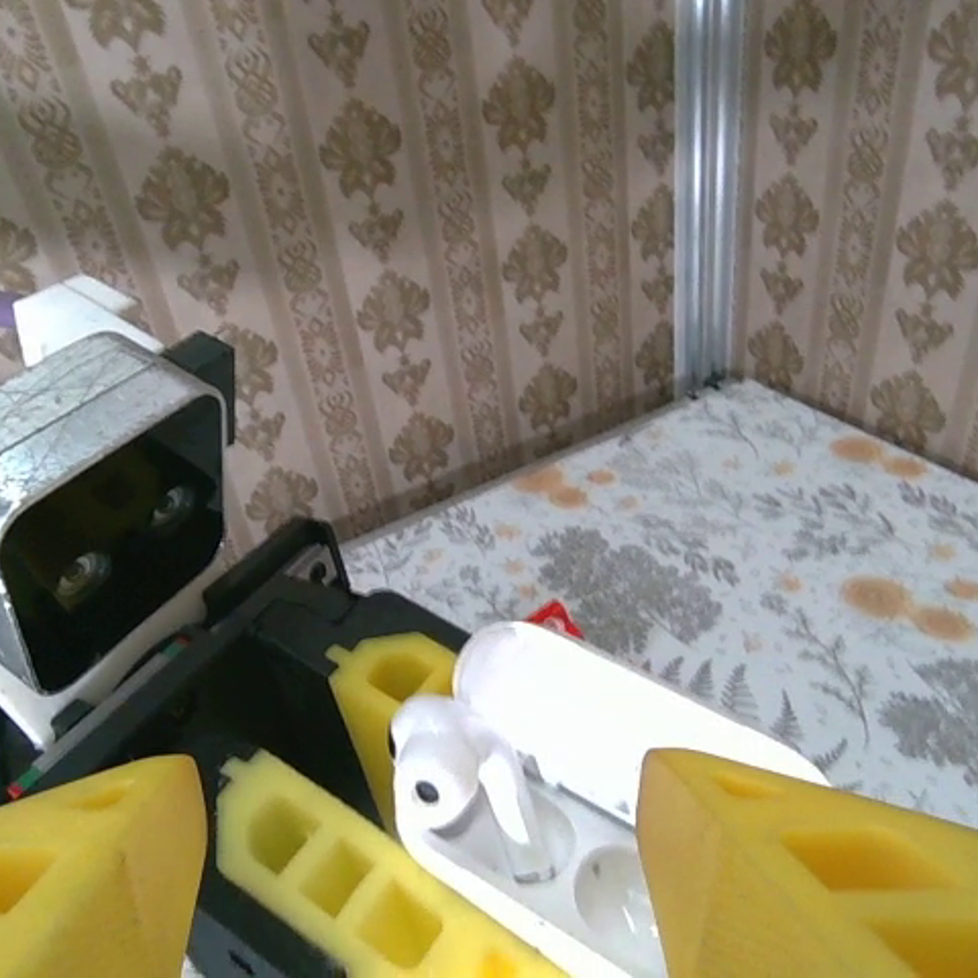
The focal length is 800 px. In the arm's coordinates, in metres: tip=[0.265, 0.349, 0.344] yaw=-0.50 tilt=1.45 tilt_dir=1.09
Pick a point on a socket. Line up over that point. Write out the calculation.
Socket: pixel (555, 834)
Spot straight below the gripper: (463, 947)
Offset right in the picture ≈ 0.015 m
Offset up in the picture ≈ 0.010 m
Picture right, in the arm's axes = (cos(yaw), sin(yaw)) = (cos(-0.50), sin(-0.50)) = (0.878, -0.479)
Picture up, in the arm's axes = (-sin(yaw), cos(yaw)) = (0.479, 0.878)
Move = offset right · picture right + offset up · picture up = 0.015 · (0.878, -0.479) + 0.010 · (0.479, 0.878) = (0.018, 0.002) m
Goal = tip + move = (0.265, 0.349) + (0.018, 0.002) = (0.283, 0.351) m
Length of the move = √(0.018² + 0.002²) = 0.018 m
Lined up to begin with (within 0.02 m)? 0.018 < 0.02, so yes
